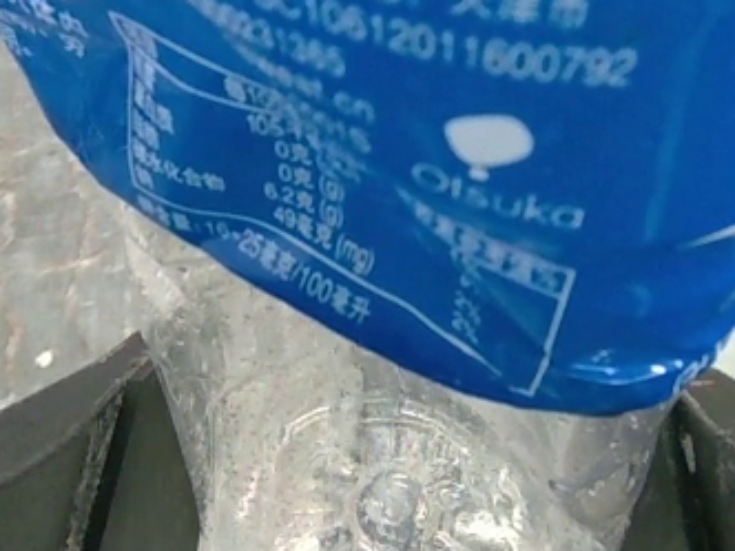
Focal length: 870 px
### The surface at 585,313 is how far from the camera?
6.8 cm

### The surface at 645,510 is how far from the camera?
10.7 cm

### The surface at 454,202 is how far from the camera?
6.4 cm

### The surface at 60,392 is how far from the camera?
10.2 cm

### The surface at 38,357 is how far from the camera?
42.8 cm

### The surface at 718,394 is how far from the camera?
10.0 cm

### Guess how far the surface at 556,127 is from the lens.
5.7 cm

